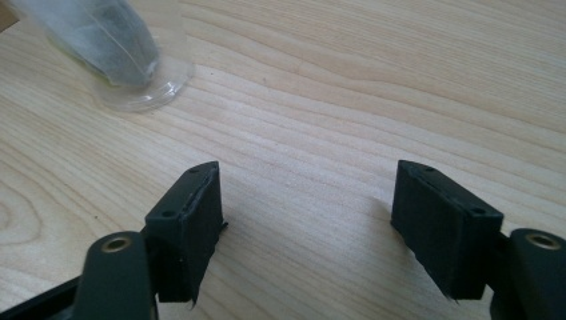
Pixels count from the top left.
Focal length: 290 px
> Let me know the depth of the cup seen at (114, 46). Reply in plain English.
It's about 0.107 metres away.
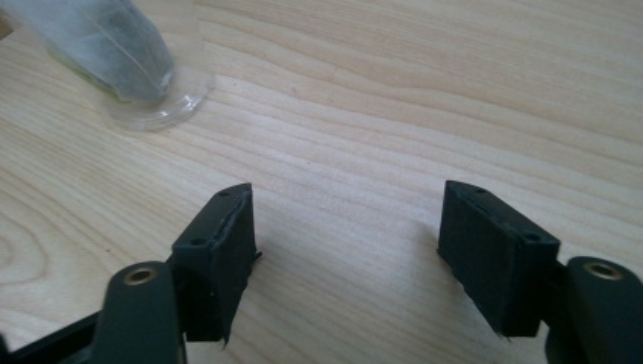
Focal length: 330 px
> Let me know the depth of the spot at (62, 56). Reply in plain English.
It's about 0.101 metres away.
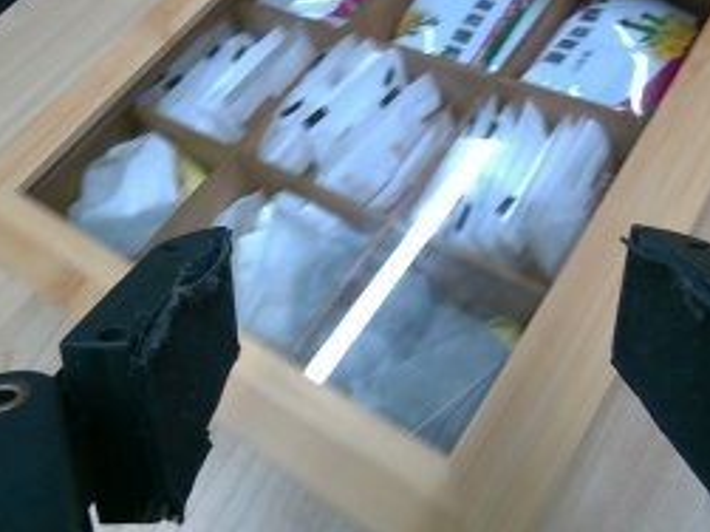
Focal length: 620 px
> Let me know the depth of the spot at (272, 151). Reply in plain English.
It's about 0.225 metres away.
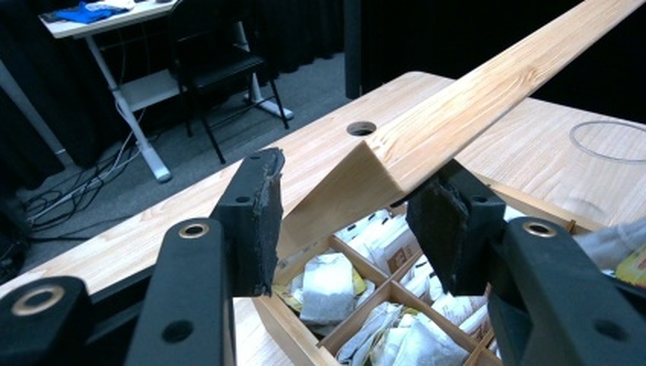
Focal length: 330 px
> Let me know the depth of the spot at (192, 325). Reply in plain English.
It's about 0.051 metres away.
